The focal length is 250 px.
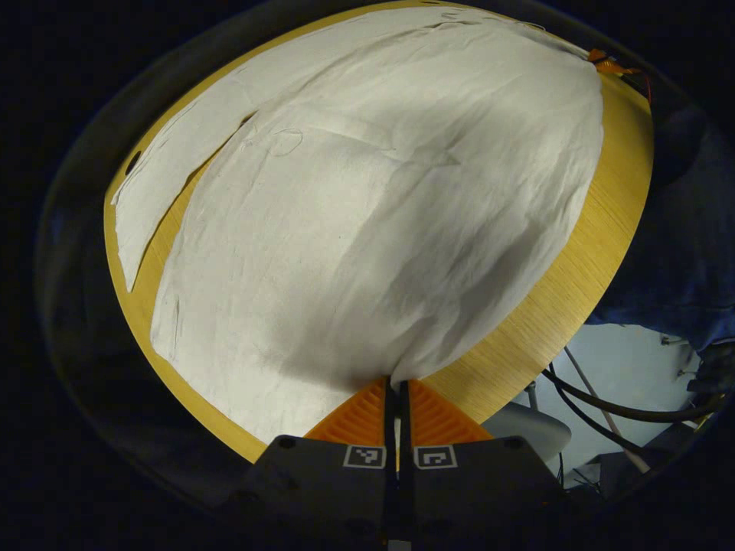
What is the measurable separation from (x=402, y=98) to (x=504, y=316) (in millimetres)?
181

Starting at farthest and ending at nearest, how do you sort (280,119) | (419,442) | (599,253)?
(280,119) → (599,253) → (419,442)

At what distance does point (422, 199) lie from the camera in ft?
0.425

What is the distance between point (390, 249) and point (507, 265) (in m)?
0.067

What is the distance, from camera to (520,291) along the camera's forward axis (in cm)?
11.9

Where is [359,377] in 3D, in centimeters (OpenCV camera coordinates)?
(-0.7, 7.4, 14.4)

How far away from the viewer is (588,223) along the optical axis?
10.8cm

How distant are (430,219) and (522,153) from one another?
83 mm

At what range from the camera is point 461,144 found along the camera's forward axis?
4.91 inches

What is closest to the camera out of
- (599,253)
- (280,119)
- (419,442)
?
(419,442)

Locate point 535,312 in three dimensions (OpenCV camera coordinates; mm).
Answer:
(99, 25, 119)

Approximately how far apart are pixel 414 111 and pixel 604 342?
51.38 inches

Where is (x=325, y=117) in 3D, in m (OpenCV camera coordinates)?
(-0.035, -0.129, 0.141)

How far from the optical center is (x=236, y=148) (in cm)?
15.5

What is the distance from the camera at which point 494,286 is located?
0.401 ft

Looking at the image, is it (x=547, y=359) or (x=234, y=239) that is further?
(x=234, y=239)

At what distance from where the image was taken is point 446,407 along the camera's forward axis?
9.8 cm

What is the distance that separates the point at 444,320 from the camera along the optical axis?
0.428ft

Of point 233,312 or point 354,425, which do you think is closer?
point 354,425

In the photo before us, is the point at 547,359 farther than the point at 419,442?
Yes

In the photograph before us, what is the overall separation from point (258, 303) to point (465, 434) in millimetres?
148

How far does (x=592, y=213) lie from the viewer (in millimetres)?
107

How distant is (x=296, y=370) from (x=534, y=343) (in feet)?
0.517
